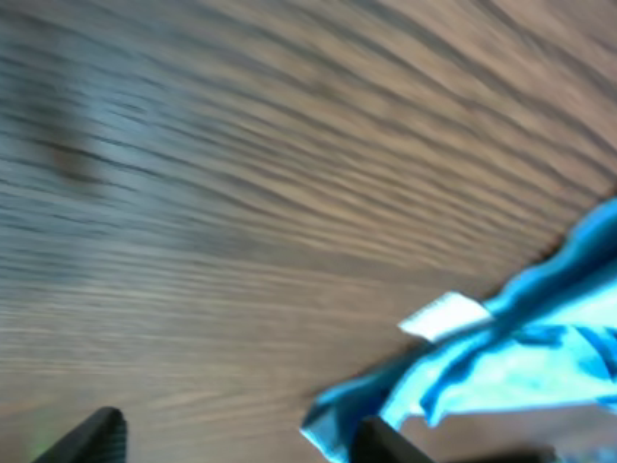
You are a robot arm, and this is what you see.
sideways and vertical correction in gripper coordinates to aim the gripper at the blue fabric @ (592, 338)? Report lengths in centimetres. 14.2cm to the right, 3.7cm down
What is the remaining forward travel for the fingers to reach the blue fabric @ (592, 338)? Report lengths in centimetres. Around 8.6cm
